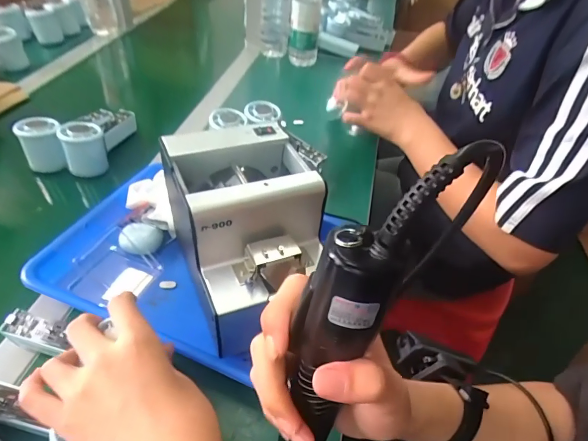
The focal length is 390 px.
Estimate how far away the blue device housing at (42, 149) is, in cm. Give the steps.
Edges: (39, 116), (39, 174)
Actual size ≈ 8.1 cm
Size in pixels = 174 − 116 = 58 px
Depth = focal length × actual size ÷ size in pixels = 390 × 8.1 ÷ 58 = 54.5 cm
